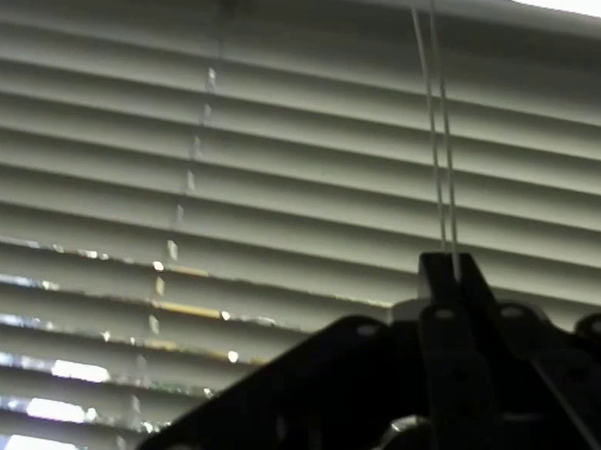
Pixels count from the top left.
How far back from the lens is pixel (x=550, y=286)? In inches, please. 12.7 in
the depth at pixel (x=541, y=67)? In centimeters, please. 34.3 cm
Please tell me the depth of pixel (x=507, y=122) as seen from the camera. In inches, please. 13.6 in
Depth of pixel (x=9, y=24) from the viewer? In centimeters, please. 37.7 cm
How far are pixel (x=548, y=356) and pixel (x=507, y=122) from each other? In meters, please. 0.273 m
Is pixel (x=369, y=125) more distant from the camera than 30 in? no
